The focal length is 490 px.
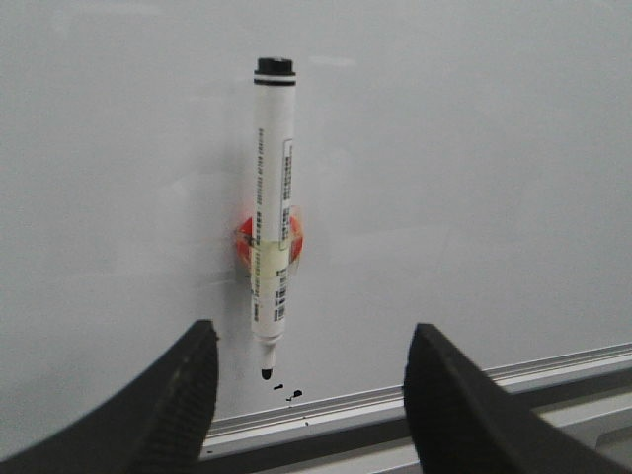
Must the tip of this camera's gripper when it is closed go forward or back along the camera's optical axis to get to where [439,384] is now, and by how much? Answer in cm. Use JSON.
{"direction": "back", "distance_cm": 2.4}

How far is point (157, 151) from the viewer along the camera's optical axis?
189 millimetres

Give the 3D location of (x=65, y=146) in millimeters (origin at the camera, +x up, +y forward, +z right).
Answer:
(26, 178, -91)

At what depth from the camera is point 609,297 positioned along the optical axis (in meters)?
0.31

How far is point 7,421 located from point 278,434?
4.80 inches

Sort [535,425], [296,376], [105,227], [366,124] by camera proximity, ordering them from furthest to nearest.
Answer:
1. [296,376]
2. [366,124]
3. [105,227]
4. [535,425]

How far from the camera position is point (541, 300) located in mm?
292

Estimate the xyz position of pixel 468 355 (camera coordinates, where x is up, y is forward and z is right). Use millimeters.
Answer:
(-80, 286, 89)

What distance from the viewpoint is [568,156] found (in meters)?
0.26

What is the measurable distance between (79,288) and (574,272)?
0.874ft

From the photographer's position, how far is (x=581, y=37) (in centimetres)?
23.8

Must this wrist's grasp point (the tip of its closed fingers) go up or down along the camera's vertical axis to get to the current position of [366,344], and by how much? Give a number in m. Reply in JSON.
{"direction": "down", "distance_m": 0.034}

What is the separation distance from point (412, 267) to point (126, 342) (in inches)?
5.48

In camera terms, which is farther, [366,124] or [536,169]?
[536,169]

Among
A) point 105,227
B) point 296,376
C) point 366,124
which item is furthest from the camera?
point 296,376

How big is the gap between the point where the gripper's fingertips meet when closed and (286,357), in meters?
0.13

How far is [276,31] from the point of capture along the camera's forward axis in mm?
190

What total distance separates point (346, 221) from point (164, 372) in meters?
0.15

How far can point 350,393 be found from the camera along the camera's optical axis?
26.4cm

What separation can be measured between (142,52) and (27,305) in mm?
107

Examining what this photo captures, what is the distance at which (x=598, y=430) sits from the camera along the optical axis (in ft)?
1.14

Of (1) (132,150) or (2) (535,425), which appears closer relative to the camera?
(2) (535,425)

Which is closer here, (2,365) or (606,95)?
(2,365)

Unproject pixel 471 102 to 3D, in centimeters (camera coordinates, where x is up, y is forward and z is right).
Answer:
(5.4, 22.9, 7.3)

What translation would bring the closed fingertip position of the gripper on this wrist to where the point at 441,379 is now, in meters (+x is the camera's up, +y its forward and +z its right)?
(0.003, -0.025, 0.024)

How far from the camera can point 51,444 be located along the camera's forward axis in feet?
0.22

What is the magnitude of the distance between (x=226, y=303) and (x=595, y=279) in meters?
0.23
